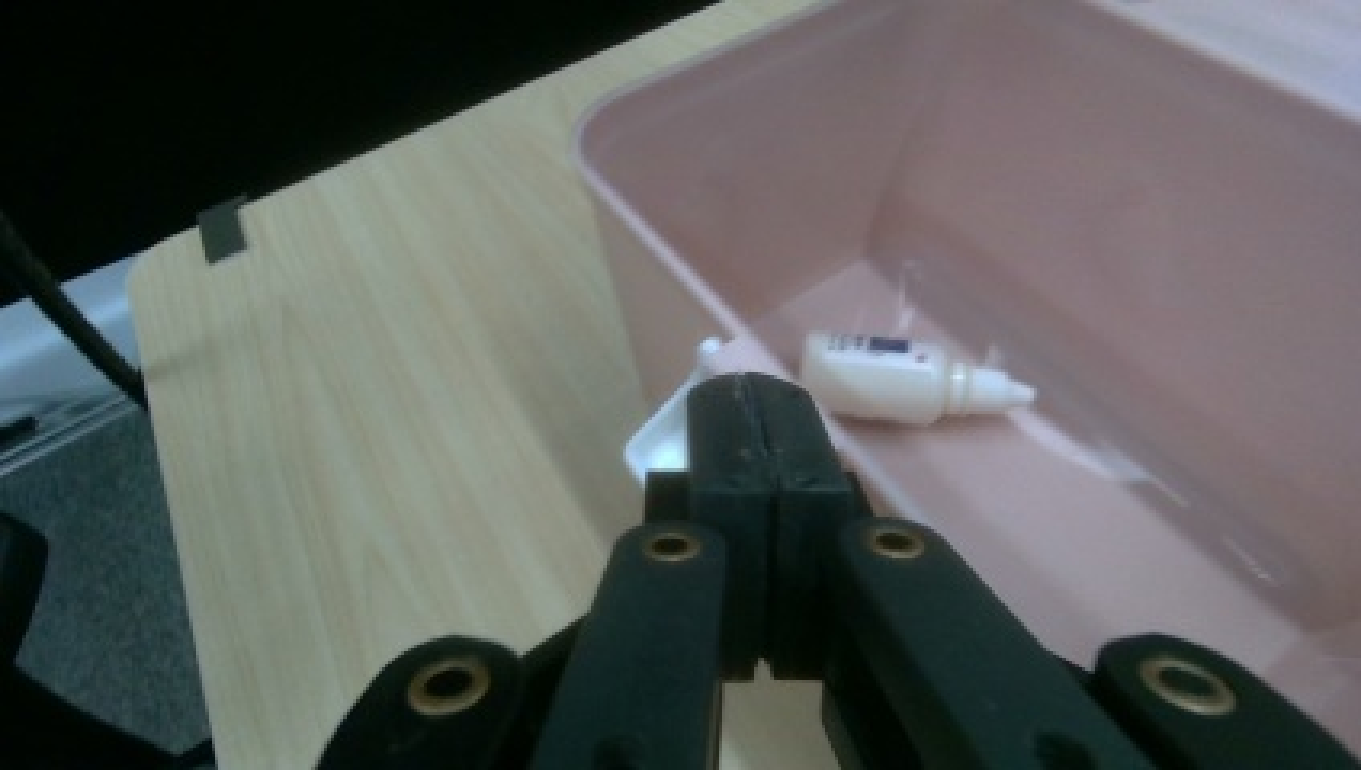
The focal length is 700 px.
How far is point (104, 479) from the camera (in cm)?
110.3
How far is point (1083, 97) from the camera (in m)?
0.216
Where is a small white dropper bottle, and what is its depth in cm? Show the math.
Position in the image: (910, 383)
Edges: (800, 368), (1032, 399)
Apparent size = sqrt((1032 - 800)**2 + (399 - 368)**2) = 234 px
Real size ~ 8.6 cm
Distance = focal length * real size / apparent size = 700 * 8.6 / 234 = 25.7 cm
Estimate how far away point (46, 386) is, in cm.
111.5
